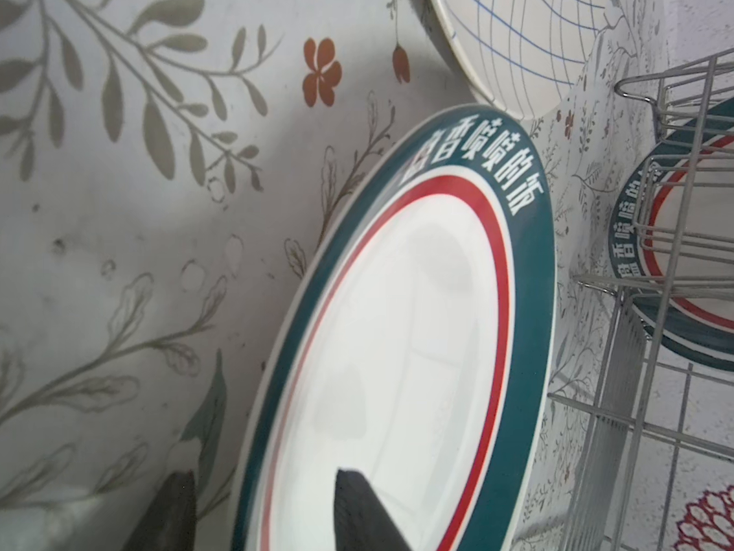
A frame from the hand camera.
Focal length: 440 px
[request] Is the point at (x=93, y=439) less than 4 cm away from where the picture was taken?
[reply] no
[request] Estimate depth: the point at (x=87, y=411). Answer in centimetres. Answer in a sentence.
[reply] The distance from the camera to the point at (x=87, y=411) is 7.3 cm.
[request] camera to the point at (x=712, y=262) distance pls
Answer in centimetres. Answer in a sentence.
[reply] The z-distance from the camera to the point at (x=712, y=262) is 38.2 cm.
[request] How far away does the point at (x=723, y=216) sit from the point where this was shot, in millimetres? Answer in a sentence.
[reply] The point at (x=723, y=216) lies at roughly 388 mm from the camera.
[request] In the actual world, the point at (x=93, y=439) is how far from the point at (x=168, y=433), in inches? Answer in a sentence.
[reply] In the real scene, the point at (x=93, y=439) and the point at (x=168, y=433) are separated by 0.6 in, point to point.
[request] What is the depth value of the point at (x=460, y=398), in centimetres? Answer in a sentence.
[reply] From the lens, the point at (x=460, y=398) is about 19.6 cm away.
